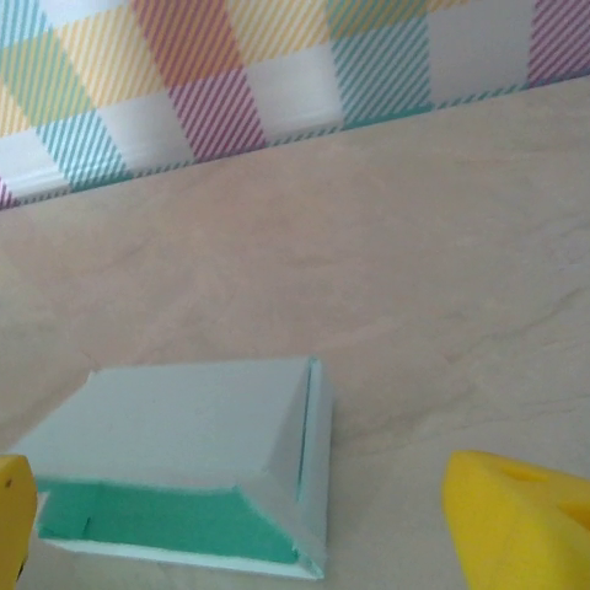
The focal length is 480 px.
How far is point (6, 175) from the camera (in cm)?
62.7
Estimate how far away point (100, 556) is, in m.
0.281
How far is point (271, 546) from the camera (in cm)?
24.3
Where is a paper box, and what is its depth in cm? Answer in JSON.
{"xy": [178, 464], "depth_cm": 20.7}
